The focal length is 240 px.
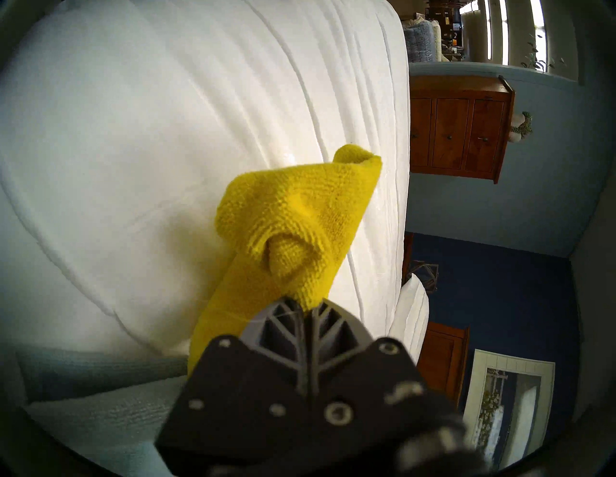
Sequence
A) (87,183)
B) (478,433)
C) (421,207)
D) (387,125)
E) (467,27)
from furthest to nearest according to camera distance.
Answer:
(467,27) > (421,207) > (478,433) > (387,125) > (87,183)

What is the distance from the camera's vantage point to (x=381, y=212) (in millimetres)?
484

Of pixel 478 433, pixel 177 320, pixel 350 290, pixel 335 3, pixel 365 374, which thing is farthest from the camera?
pixel 478 433

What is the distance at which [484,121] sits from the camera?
1.23m

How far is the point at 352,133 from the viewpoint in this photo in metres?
0.31

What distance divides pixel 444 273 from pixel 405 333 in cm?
123.5

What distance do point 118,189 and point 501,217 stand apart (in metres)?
2.71

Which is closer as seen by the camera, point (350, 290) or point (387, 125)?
point (350, 290)

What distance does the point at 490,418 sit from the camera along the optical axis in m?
1.24

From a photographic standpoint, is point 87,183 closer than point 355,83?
Yes

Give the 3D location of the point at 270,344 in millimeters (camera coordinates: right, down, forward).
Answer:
(-13, 43, 88)

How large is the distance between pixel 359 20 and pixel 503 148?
151.1cm

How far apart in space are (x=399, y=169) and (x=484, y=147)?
3.801 ft

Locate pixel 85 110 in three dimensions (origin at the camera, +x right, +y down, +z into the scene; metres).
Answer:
(-0.101, -0.057, 0.085)

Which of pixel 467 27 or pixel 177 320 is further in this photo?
pixel 467 27

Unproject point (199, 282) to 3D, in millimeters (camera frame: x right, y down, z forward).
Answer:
(-66, 31, 143)

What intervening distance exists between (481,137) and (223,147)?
1.72 m

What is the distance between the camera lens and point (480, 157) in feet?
4.53

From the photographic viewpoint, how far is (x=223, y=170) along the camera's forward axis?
15.4 cm

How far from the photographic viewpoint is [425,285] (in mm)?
1850

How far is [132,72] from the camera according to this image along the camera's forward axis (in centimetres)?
10.1

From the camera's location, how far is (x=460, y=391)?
1365 mm

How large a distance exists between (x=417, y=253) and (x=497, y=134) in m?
1.41
